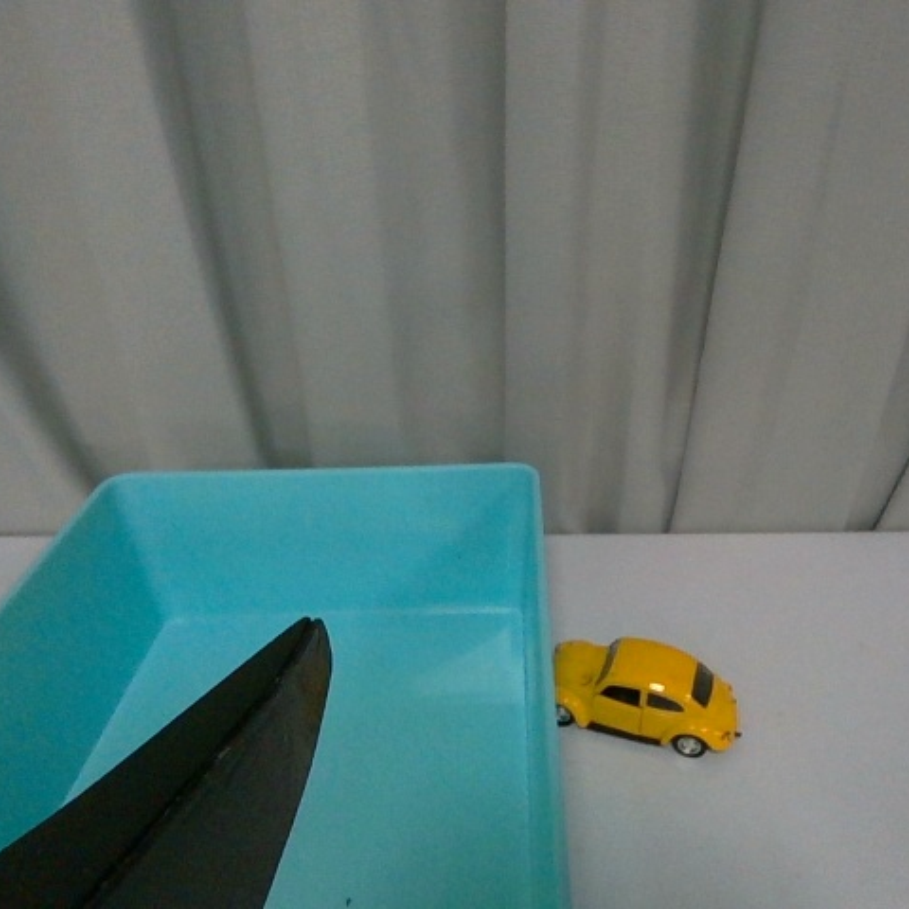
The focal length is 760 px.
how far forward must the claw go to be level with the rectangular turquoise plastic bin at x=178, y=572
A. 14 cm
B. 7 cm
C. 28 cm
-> C
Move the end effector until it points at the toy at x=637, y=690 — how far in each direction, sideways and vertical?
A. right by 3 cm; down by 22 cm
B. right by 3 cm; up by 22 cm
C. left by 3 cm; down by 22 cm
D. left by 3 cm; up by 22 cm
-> A
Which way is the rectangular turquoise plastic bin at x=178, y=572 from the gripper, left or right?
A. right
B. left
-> B
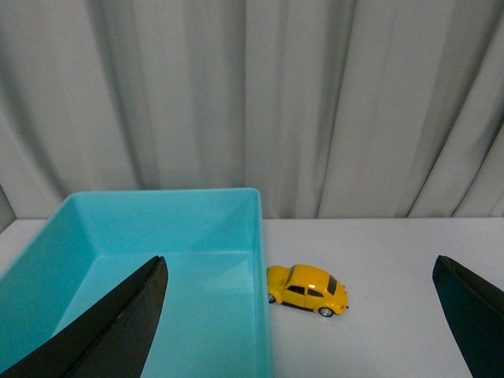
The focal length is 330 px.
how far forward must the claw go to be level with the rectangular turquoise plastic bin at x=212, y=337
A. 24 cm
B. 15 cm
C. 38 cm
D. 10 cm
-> B
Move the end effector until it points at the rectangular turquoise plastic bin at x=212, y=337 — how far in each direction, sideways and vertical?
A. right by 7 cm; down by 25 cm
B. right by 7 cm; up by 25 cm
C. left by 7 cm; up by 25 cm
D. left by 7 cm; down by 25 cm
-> D
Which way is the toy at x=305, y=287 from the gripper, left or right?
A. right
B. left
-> A
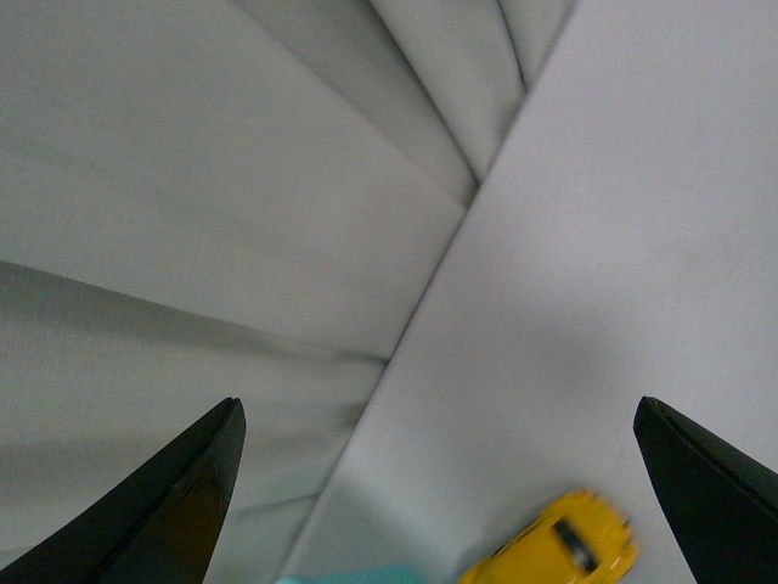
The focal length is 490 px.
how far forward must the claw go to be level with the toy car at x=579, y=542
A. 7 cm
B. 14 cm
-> A
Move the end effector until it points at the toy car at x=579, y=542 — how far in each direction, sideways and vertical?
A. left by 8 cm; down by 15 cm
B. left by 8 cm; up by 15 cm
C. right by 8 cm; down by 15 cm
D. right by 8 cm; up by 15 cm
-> C
